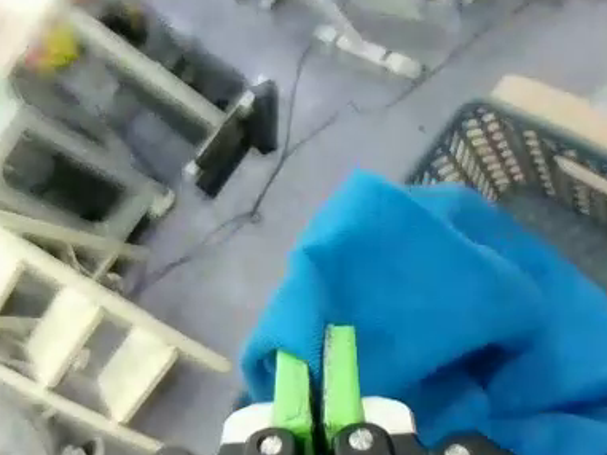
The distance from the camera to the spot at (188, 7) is 2.77 m.
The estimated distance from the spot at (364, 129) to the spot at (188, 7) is 1.51 m.
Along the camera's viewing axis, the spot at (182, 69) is 2.13 m out.
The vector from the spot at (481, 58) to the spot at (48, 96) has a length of 1.95 m.
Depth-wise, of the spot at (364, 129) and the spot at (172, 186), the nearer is the spot at (364, 129).
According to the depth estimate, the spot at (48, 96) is 2.51 m from the camera.
